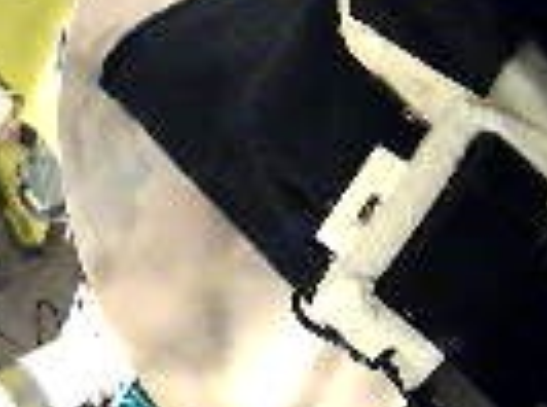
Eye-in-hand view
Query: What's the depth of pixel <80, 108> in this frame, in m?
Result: 0.275 meters
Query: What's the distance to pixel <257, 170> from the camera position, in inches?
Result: 8.6 inches
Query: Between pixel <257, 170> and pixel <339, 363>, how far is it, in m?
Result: 0.153 meters
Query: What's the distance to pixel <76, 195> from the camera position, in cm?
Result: 28.2 centimeters
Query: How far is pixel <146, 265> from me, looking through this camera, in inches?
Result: 10.1 inches
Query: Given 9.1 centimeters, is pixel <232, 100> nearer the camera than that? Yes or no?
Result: no
